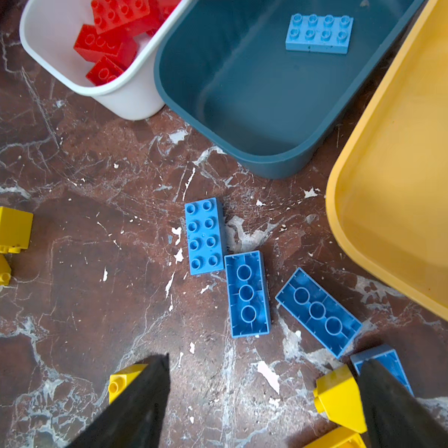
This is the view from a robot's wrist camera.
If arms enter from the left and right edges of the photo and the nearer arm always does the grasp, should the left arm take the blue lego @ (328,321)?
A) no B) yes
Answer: A)
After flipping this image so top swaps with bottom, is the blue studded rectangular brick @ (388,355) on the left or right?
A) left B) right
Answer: B)
